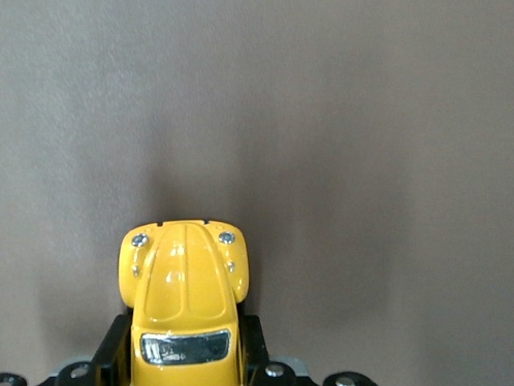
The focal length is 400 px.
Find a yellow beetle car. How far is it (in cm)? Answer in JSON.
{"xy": [184, 278], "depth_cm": 13.6}
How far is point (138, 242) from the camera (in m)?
0.142
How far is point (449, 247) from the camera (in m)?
0.168
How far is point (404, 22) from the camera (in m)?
0.158
